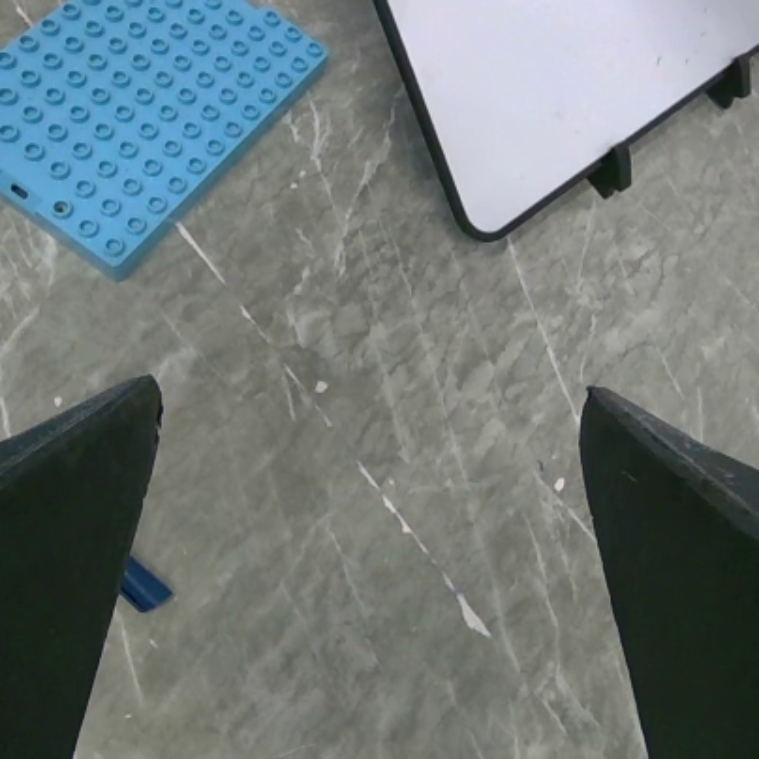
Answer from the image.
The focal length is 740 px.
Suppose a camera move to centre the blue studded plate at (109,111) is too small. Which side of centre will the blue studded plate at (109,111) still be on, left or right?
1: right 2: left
2
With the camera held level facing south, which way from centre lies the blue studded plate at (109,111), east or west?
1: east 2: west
1
